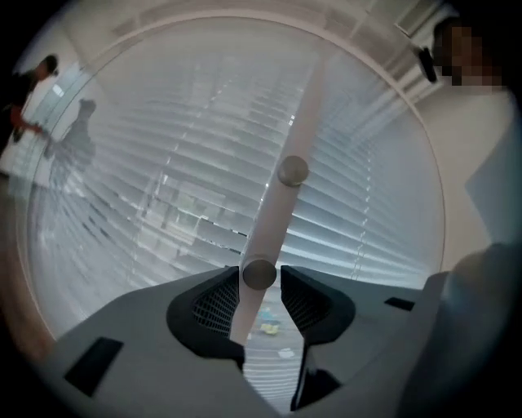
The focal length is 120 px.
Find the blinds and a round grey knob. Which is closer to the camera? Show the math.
Blinds: at (162, 171), depth ≈ 12.9 cm
Round grey knob: at (258, 276), depth ≈ 9.5 cm
Comparison: 9.5 < 12.9
Closer to the camera: round grey knob
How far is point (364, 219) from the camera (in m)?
0.176
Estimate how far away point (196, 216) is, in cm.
13.6
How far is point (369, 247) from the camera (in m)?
0.176
